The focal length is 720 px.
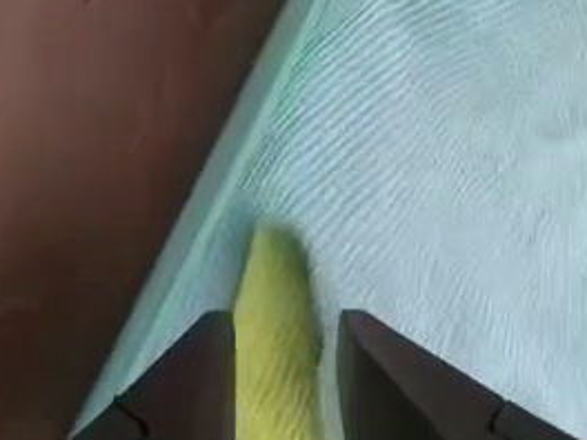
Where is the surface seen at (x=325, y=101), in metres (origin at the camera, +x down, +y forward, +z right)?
(-0.026, 0.156, 0.006)

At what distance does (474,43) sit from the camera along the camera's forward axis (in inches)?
6.67

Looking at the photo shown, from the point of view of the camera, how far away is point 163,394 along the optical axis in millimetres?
75

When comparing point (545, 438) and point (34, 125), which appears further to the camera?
point (34, 125)

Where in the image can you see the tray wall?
(221, 167)

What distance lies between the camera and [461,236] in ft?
0.548

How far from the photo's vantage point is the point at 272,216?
15.2 centimetres

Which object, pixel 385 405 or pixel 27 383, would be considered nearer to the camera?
pixel 385 405

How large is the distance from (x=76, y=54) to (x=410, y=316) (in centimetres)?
10.6

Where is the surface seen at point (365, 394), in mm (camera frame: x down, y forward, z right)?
(22, 92, 9)

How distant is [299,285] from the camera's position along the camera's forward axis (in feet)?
0.506

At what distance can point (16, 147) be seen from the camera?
176 millimetres

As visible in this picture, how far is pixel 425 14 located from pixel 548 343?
81 millimetres

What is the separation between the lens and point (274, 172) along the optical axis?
15.3cm

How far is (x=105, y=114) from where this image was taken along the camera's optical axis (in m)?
0.185

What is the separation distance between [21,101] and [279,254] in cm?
7.9

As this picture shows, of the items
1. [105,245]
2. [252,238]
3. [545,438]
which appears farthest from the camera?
[105,245]
